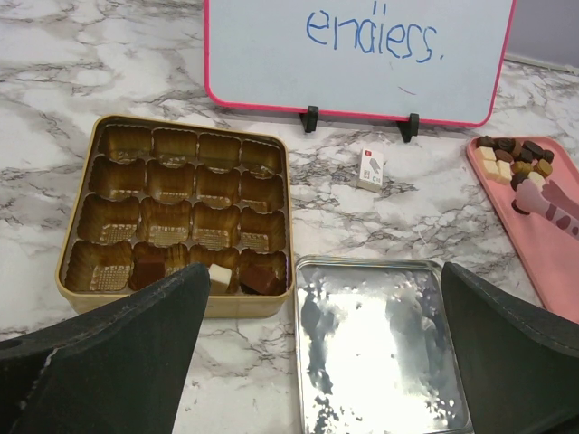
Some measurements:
Camera view: the dark chocolate @ (148, 271) left or right of the gripper?
[A] right
[B] left
Answer: B
Left or right of the gripper: the gold tin @ (183, 199)?
[A] left
[B] right
Answer: A
How far into the scene is the dark chocolate @ (148, 271), counting from the camera?
[A] 32.7 centimetres
[B] 18.6 centimetres
[C] 10.6 centimetres
Answer: A
Report the distance the gold tin @ (183, 199) lies ahead of the fingertips along the gripper's heading.
[A] 12.7 centimetres
[B] 19.0 centimetres
[C] 28.3 centimetres
[D] 42.3 centimetres
Answer: B
